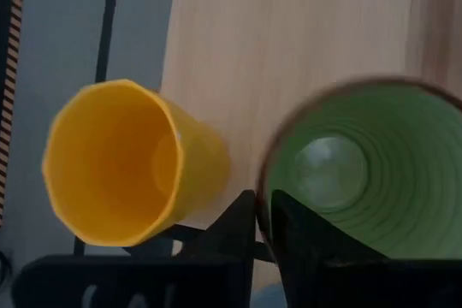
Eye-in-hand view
Pointing the fingers straight at the green-lined mug located at [386, 155] calls for a shift of 2.3 in right and 0.4 in up.
Measured along the approach axis, the fingertips are short of the green-lined mug located at [386, 155] by 1.1 in.
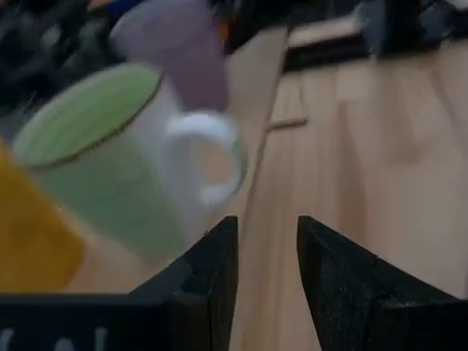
Pointing the fingers straight at the smooth pale purple mug located at [164, 34] calls for a shift of 3.1 in left and 2.9 in up.
Measured along the approach axis, the fingertips are short of the smooth pale purple mug located at [164, 34] by 8.4 in.
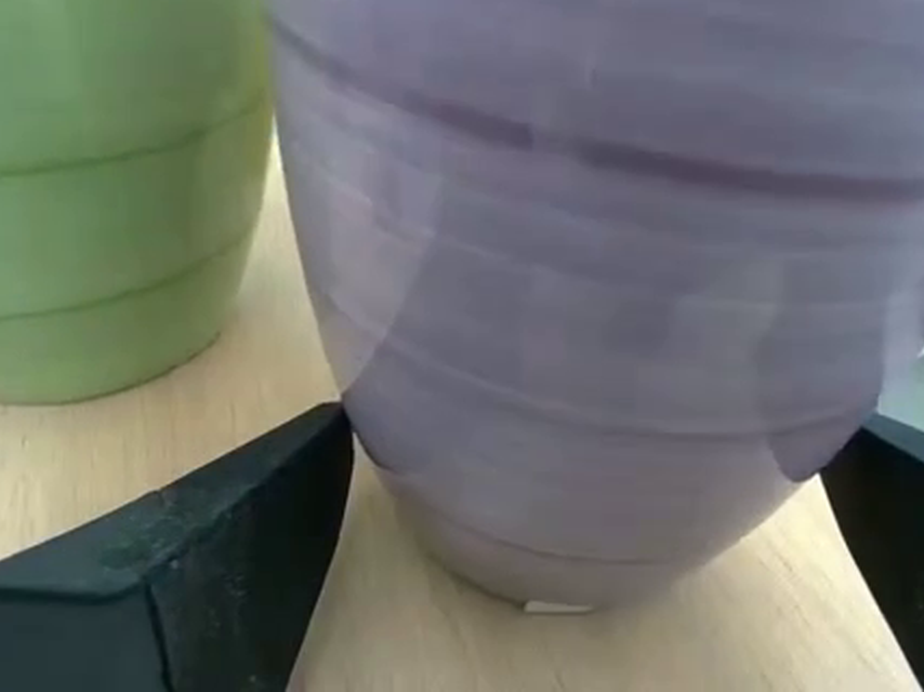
Pointing the fingers straight at the purple mug located at [674, 137] calls for a shift of 0.0 in right and 1.9 in up.
